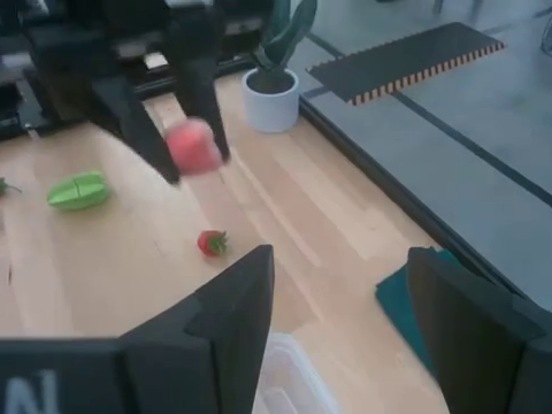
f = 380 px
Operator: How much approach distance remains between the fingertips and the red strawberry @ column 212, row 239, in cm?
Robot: 32.2 cm.
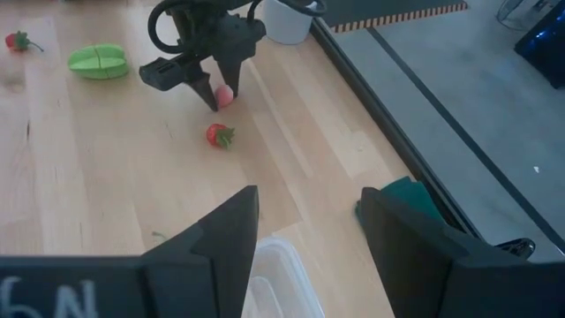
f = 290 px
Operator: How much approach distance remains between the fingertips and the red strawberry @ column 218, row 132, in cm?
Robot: 27.8 cm.
